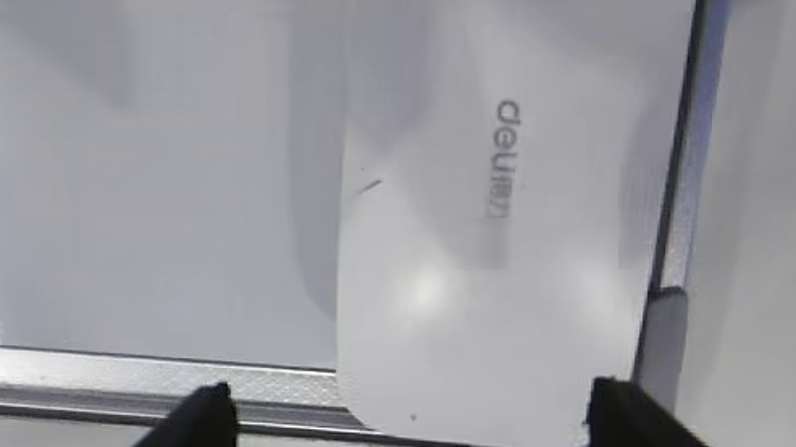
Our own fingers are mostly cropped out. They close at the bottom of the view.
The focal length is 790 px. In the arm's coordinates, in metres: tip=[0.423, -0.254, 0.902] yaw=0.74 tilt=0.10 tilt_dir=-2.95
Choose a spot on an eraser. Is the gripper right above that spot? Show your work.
Eraser: pixel (493, 213)
Going straight down, the gripper lands at: (421, 306)
Gap right in the picture ≈ 0.015 m
Gap up in the picture ≈ 0.020 m
Picture right, in the arm's axes = (cos(yaw), sin(yaw)) = (cos(0.74), sin(0.74)) = (0.738, 0.674)
Picture up, in the arm's axes = (-sin(yaw), cos(yaw)) = (-0.674, 0.738)
Move = gap right × picture right + gap up × picture up = 0.015 × (0.738, 0.674) + 0.020 × (-0.674, 0.738) = (-0.002, 0.025) m
New position = tip + move = (0.423, -0.254) + (-0.002, 0.025) = (0.421, -0.229) m
Distance to move = √((-0.002)² + 0.025²) = 0.025 m
Lined up (within 0.02 m)? 0.025 ≥ 0.02, so no
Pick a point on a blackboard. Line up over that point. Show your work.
Blackboard: pixel (120, 149)
Going straight down, the gripper lands at: (421, 306)
Gap right in the picture ≈ -0.075 m
Gap up in the picture ≈ 0.024 m
Picture right, in the arm's axes = (cos(yaw), sin(yaw)) = (cos(0.74), sin(0.74)) = (0.738, 0.674)
Picture up, in the arm's axes = (-sin(yaw), cos(yaw)) = (-0.674, 0.738)
Move = gap right × picture right + gap up × picture up = -0.075 × (0.738, 0.674) + 0.024 × (-0.674, 0.738) = (-0.072, -0.033) m
New position = tip + move = (0.423, -0.254) + (-0.072, -0.033) = (0.351, -0.287) m
Distance to move = √((-0.072)² + (-0.033)²) = 0.079 m
Lined up before moving (within 0.02 m)? 0.079 ≥ 0.02, so no
